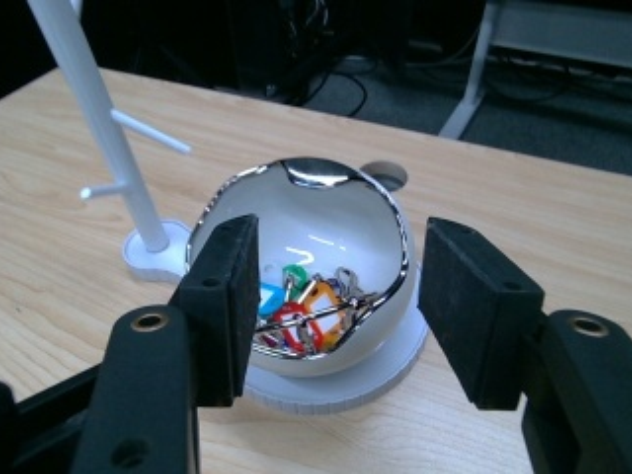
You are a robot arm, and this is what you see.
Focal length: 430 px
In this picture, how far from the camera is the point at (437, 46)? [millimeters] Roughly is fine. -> 1942
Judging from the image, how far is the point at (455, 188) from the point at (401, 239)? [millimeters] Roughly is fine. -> 198
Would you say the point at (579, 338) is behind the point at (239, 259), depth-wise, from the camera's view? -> no
